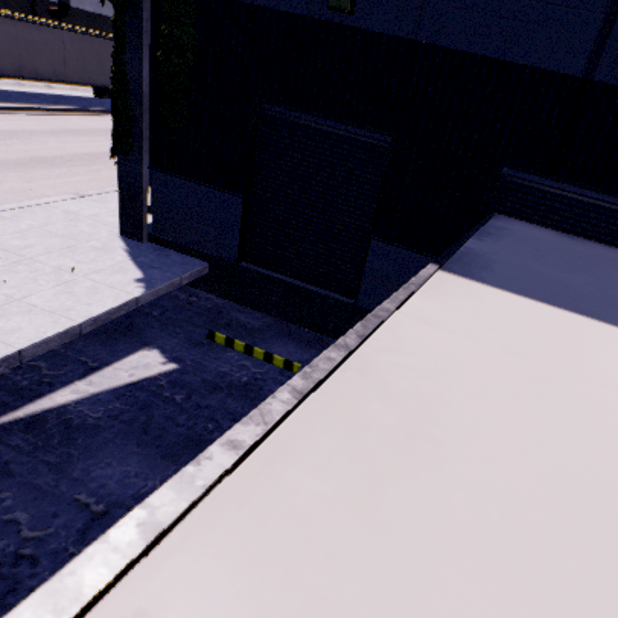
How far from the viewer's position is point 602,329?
8.05ft

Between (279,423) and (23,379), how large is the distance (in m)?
8.45

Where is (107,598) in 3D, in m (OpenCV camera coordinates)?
(-0.25, 0.36, 0.59)

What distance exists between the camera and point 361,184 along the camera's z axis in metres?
10.1

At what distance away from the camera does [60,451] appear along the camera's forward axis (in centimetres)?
675

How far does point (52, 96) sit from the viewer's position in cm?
3153

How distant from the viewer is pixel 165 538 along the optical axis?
69 cm

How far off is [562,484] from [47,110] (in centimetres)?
3176

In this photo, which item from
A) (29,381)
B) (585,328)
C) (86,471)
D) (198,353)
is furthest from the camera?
(198,353)

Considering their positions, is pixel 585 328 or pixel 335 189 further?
pixel 335 189

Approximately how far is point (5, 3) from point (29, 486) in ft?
178

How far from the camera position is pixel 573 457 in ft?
3.73

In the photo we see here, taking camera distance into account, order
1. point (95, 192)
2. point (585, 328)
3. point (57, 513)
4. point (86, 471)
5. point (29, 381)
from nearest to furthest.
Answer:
point (585, 328), point (57, 513), point (86, 471), point (29, 381), point (95, 192)

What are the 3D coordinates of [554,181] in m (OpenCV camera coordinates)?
(4.46, -2.26, 8.69)

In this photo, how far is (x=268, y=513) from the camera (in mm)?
774

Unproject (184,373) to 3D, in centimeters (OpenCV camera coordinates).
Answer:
(-226, 125, 923)

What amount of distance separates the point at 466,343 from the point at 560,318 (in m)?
1.01

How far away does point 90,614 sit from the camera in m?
0.57

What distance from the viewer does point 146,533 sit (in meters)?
0.67

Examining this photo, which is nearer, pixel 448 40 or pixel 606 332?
pixel 606 332

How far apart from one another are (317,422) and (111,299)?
9.22m

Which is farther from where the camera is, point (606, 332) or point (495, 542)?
point (606, 332)

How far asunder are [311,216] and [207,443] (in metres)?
5.49
